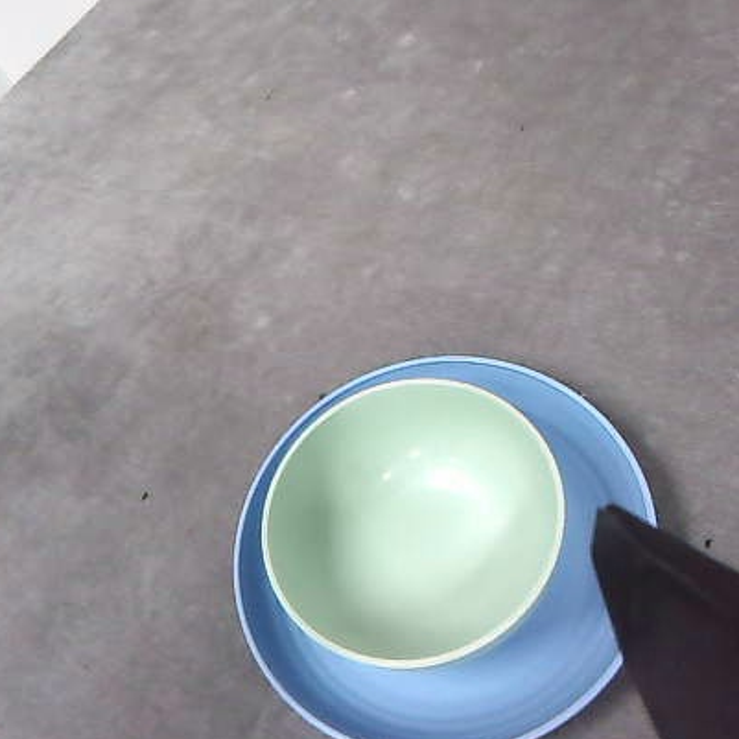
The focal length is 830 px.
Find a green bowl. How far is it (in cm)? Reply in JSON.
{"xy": [413, 520], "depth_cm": 42.2}
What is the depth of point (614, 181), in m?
0.513
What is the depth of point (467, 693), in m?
0.364
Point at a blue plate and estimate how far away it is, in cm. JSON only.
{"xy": [483, 704], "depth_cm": 35.8}
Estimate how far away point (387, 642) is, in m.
0.387
